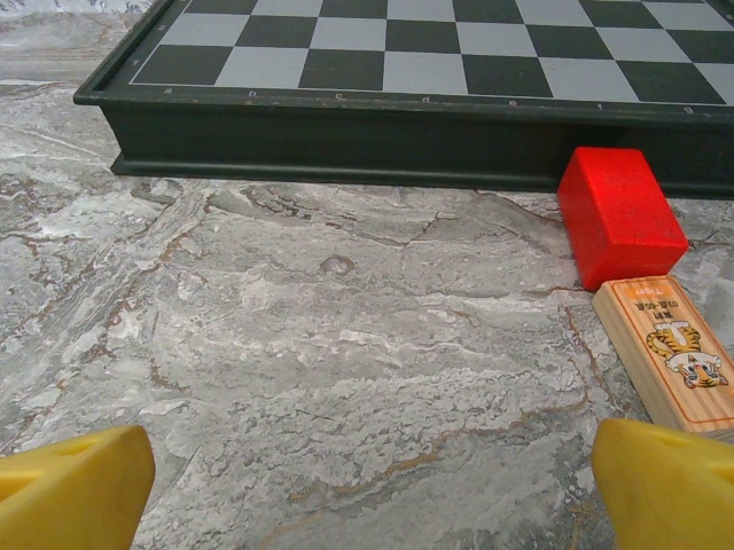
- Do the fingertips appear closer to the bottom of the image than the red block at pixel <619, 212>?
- Yes.
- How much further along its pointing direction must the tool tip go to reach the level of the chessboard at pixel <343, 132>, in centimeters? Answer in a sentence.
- Along where the gripper points, the separation between its tips and the chessboard at pixel <343, 132> is 15.0 centimeters.
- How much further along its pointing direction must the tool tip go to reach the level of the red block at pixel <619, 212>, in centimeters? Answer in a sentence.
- Along where the gripper points, the separation between its tips and the red block at pixel <619, 212> is 10.0 centimeters.
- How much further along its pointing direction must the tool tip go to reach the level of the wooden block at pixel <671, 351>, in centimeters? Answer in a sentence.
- Along where the gripper points, the separation between its tips and the wooden block at pixel <671, 351> is 5.9 centimeters.
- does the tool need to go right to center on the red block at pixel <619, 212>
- Yes.
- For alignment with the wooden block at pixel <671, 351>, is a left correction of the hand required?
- No.
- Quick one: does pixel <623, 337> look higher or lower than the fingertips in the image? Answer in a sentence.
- In the image, pixel <623, 337> appears higher than the fingertips.
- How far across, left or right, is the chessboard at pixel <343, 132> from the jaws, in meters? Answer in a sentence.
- The left-right offset of the chessboard at pixel <343, 132> with respect to the end effector is 0.012 meters left.
